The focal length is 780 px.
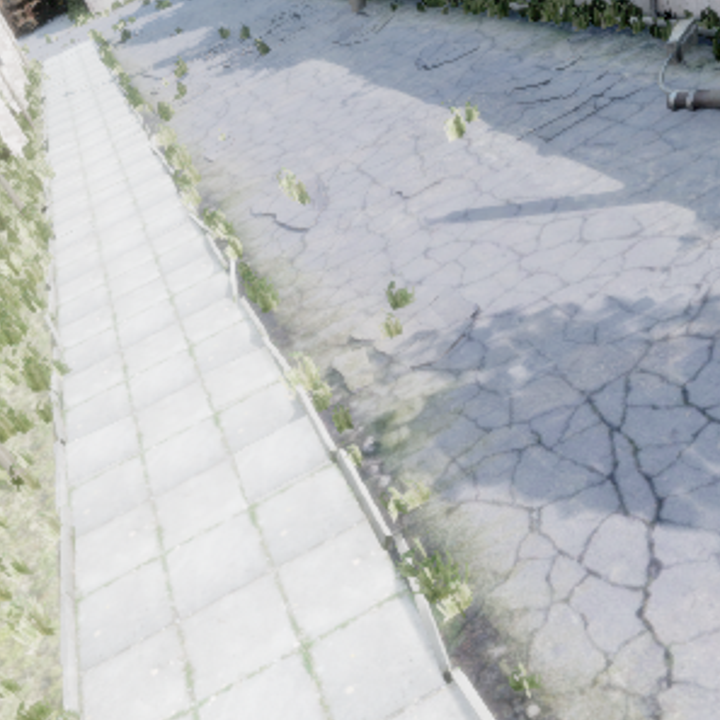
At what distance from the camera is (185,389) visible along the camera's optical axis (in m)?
10.3

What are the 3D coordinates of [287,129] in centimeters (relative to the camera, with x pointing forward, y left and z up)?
(1818, 163, 507)

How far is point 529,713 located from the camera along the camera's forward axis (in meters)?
5.07

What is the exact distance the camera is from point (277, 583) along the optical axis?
689 centimetres

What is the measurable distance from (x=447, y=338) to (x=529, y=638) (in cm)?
419

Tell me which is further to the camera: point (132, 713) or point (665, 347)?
point (665, 347)

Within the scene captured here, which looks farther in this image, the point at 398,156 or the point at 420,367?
the point at 398,156

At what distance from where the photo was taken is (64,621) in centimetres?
725

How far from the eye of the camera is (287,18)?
94.2 feet

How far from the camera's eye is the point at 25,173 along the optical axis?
23025 millimetres

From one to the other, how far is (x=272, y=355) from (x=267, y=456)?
2.01 metres

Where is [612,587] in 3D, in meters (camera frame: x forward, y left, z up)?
(5.65, -1.89, -1.73)

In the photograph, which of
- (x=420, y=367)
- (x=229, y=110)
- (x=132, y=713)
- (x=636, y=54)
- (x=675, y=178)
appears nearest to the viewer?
(x=132, y=713)

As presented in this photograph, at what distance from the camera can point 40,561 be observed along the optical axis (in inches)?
331

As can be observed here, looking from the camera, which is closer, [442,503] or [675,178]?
[442,503]

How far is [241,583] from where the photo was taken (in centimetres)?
705

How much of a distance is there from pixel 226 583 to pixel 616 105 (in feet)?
32.3

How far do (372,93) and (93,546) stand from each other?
13.0 meters

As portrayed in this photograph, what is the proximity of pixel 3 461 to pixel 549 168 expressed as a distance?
853 cm

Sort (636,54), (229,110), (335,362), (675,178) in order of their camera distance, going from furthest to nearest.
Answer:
(229,110), (636,54), (675,178), (335,362)

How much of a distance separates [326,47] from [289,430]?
1749cm

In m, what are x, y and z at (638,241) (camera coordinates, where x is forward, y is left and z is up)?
(9.37, -3.30, 1.35)

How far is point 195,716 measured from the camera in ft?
19.7
